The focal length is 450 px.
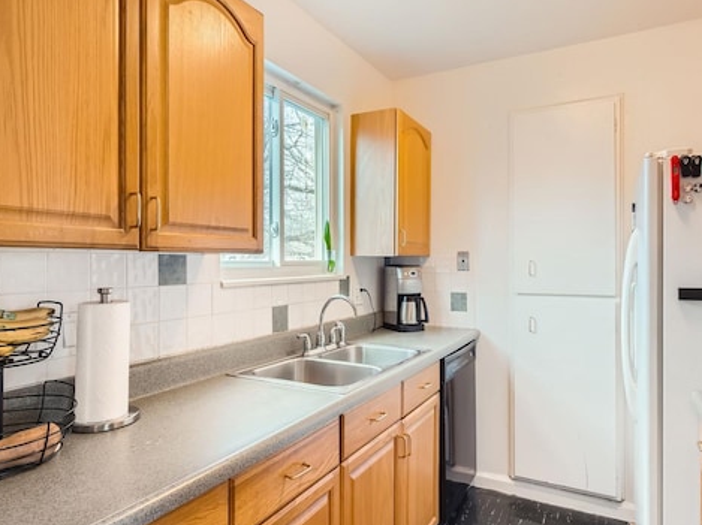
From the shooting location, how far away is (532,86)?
246cm

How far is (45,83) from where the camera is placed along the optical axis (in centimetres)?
96

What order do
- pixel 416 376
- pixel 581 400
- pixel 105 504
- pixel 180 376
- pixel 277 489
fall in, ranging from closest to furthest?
pixel 105 504, pixel 277 489, pixel 180 376, pixel 416 376, pixel 581 400

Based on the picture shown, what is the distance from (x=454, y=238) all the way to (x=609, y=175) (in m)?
0.91

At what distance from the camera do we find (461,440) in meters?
2.29

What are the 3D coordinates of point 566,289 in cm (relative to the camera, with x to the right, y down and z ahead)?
(116, 14, 231)

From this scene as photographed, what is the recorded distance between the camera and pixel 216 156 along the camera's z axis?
1.33 m

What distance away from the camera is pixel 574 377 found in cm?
229

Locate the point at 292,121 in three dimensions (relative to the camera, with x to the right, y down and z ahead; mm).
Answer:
(-271, -680, 2243)

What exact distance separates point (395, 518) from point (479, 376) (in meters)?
1.13

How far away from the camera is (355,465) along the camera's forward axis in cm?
143

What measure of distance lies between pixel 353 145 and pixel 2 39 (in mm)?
1734

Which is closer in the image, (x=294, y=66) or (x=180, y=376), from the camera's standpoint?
(x=180, y=376)

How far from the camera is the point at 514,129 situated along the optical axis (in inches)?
98.3

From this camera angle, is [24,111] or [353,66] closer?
[24,111]

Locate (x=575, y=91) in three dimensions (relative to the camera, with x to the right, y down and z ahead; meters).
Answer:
(1.22, -0.92, 2.34)

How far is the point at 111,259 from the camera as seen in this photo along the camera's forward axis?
141cm

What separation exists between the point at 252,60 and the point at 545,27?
1.56 metres

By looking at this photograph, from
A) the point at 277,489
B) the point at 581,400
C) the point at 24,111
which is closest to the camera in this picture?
the point at 24,111

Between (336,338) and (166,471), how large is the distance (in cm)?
132

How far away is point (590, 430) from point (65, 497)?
90.1 inches

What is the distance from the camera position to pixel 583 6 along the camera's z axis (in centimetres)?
198

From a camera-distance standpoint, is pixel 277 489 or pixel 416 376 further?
pixel 416 376
